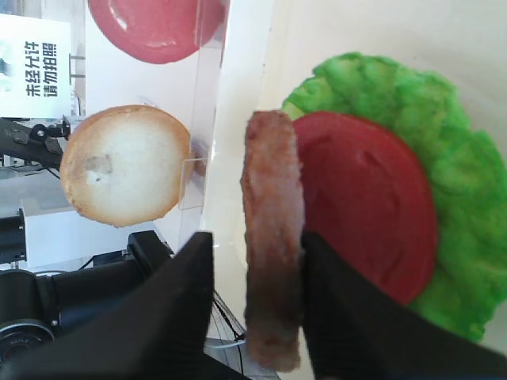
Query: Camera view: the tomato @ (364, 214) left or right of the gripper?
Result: Right.
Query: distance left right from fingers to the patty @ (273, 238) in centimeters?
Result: 0.6 cm to the right.
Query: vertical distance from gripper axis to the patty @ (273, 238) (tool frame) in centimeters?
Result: 1.0 cm up.
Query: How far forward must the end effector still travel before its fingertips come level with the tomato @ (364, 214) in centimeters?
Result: Around 2.3 cm.
